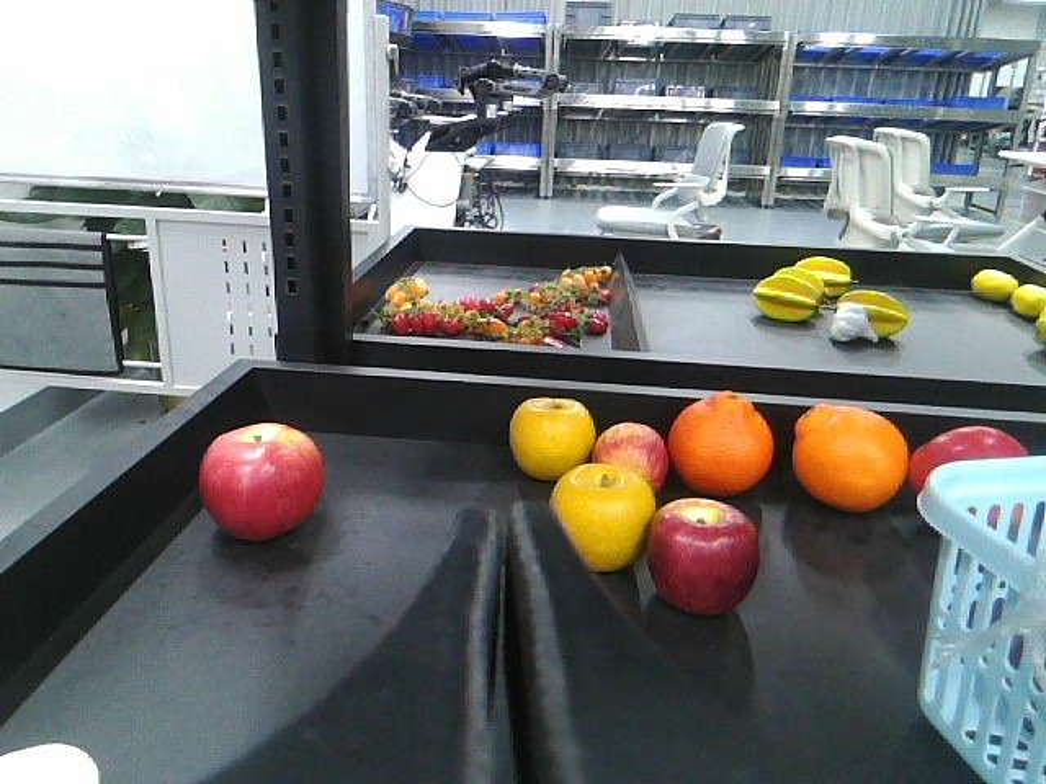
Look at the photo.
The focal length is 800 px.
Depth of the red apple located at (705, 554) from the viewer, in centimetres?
Roughly 56.0 centimetres
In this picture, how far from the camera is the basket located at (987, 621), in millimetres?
Roughly 423 millimetres
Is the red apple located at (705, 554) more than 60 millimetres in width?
Yes
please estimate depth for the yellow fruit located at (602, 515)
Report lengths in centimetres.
Roughly 60.7 centimetres
